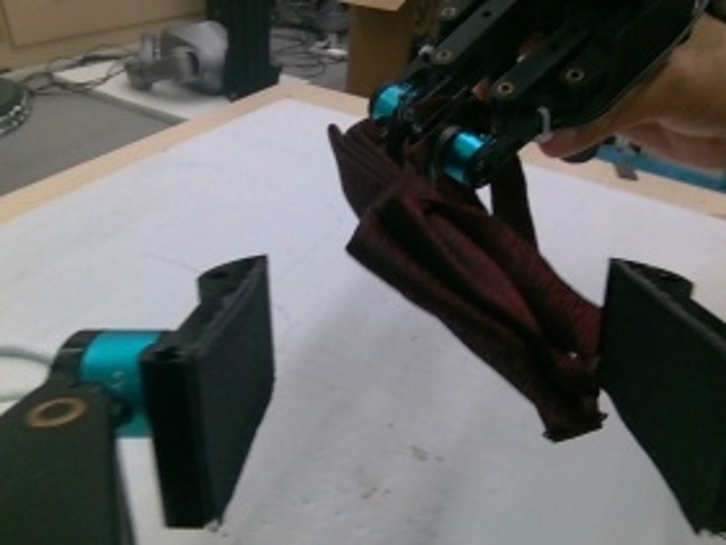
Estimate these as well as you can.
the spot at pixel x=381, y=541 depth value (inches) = 9
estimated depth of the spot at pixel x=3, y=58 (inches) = 95
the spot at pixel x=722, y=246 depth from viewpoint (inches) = 18
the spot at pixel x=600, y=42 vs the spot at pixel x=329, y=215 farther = spot at pixel x=329, y=215
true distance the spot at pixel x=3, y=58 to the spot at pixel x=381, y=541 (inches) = 113
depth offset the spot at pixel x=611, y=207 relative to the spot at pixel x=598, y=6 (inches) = 13
